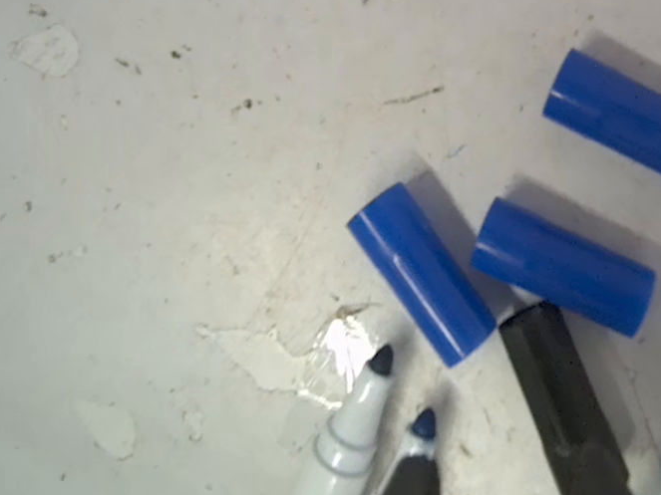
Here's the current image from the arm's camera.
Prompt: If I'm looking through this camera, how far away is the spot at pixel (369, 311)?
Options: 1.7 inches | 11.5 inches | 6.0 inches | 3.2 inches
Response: 6.0 inches

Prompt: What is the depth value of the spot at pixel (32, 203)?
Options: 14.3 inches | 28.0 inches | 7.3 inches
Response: 7.3 inches

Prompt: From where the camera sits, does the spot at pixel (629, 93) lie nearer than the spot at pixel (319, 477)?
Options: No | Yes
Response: Yes

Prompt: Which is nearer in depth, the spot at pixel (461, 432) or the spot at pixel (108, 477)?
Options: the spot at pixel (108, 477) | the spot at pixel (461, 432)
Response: the spot at pixel (461, 432)

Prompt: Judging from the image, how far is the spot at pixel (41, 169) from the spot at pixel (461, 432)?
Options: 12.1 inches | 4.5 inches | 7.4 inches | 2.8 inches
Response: 4.5 inches

